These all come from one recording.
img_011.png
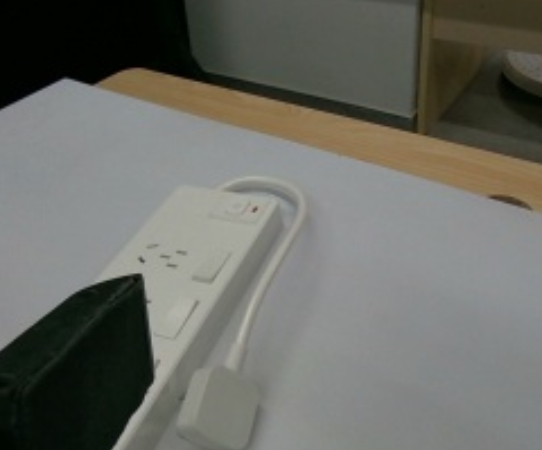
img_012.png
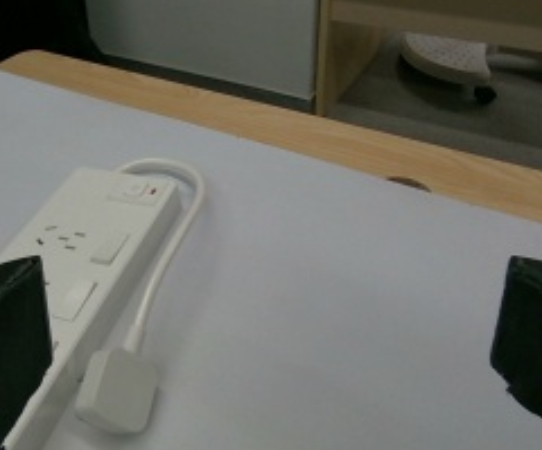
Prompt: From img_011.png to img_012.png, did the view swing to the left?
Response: No.

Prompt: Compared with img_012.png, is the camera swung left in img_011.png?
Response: Yes.

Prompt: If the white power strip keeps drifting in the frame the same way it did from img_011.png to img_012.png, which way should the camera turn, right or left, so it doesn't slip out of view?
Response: Left.

